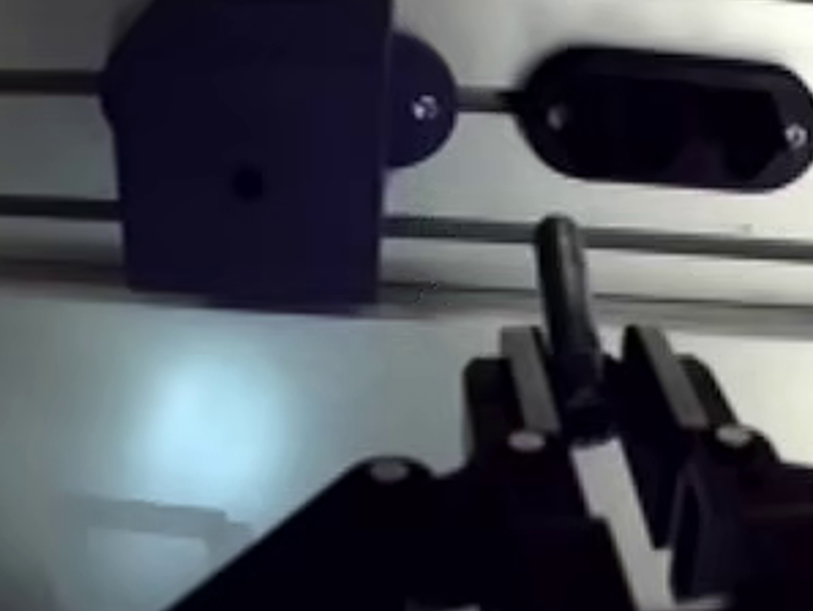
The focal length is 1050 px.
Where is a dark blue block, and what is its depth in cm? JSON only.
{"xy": [249, 140], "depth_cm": 28.0}
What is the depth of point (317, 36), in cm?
28.7
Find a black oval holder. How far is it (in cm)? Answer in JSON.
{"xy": [667, 115], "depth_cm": 32.9}
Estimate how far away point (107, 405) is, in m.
0.404
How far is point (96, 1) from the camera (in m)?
0.330
